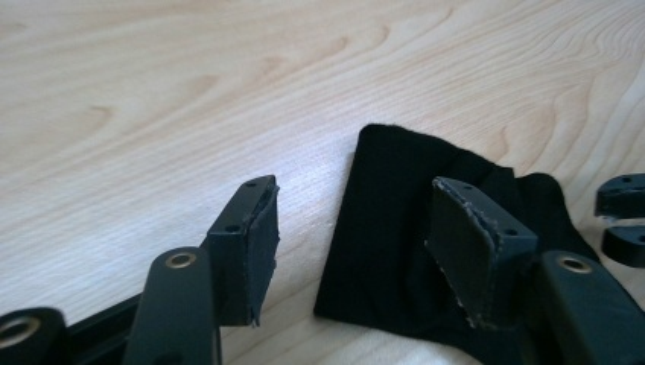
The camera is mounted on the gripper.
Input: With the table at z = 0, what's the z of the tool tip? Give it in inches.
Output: 1.2 in
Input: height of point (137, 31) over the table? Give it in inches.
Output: 0.0 in
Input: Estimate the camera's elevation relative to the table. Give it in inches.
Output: 5.2 in
